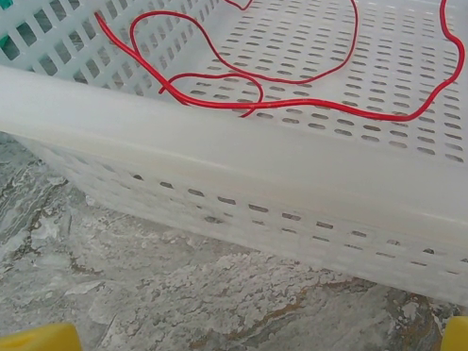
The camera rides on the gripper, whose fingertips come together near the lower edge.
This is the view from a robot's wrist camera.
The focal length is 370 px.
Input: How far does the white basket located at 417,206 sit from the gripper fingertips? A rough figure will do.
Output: The separation between the fingertips and the white basket located at 417,206 measures 2 inches.
